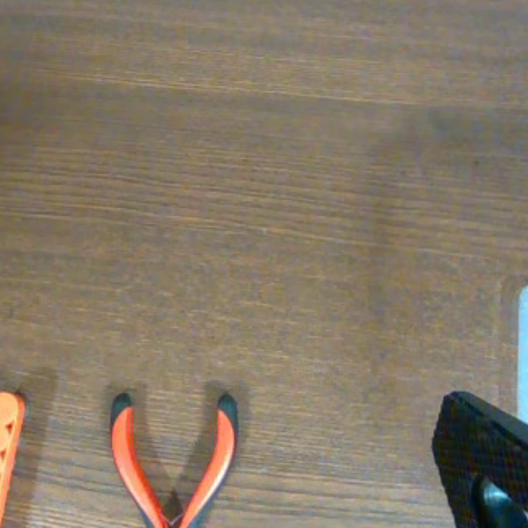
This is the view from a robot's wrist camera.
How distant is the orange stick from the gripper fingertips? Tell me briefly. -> The orange stick is 24.2 centimetres away.
